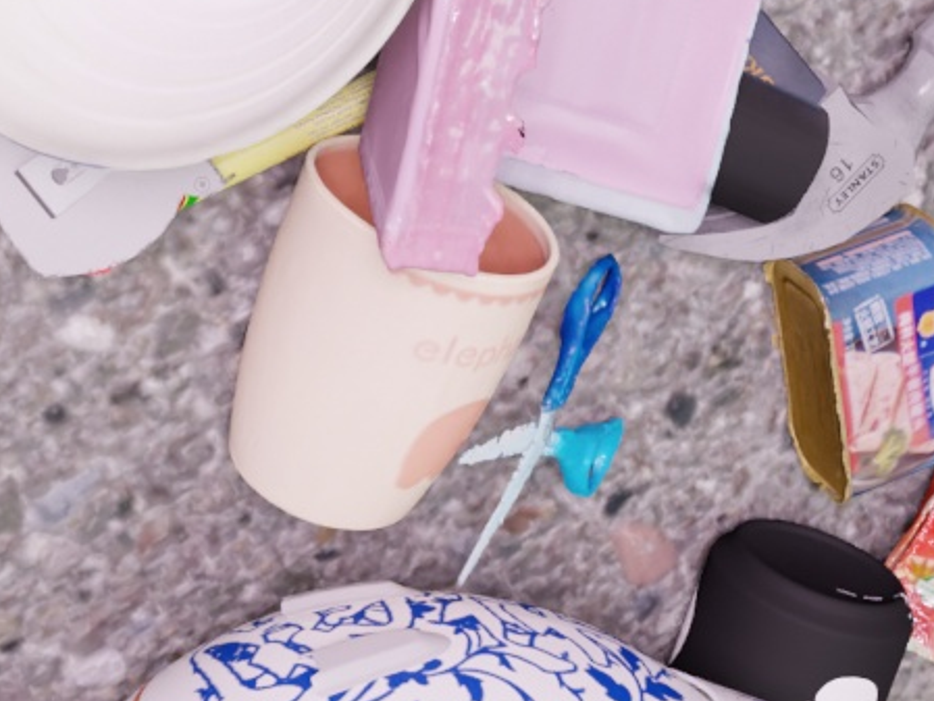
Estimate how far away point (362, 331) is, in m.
0.568
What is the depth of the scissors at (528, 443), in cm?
63.9
